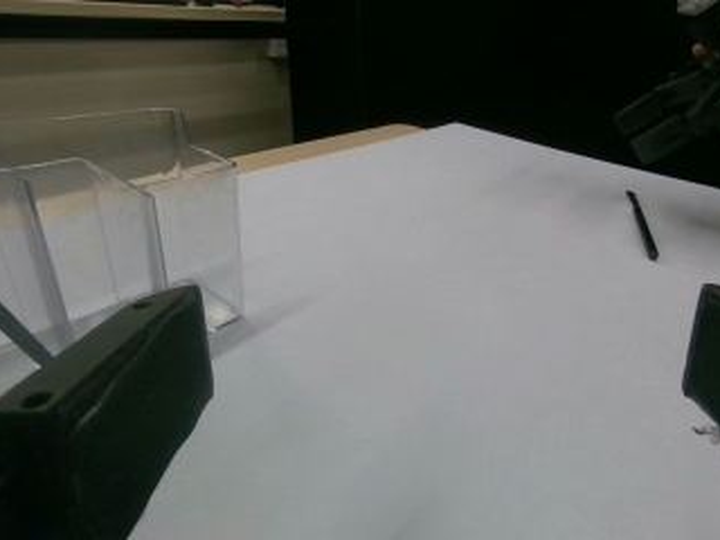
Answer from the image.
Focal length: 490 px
> please estimate depth for the point near (642, 226)
Measure in centimetres. Answer in a sentence.
The point near (642, 226) has a depth from the camera of 40.7 centimetres.
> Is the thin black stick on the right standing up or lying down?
It's lying down flat on the white surface.
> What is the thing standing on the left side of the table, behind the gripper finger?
It's a clear plastic organizer with divided compartments.
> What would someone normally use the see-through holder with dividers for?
It's normally used for storing and sorting small items such as pens or stationery.
> does the camera sit more than 10 centimetres from the container near (91, 212)
Yes.
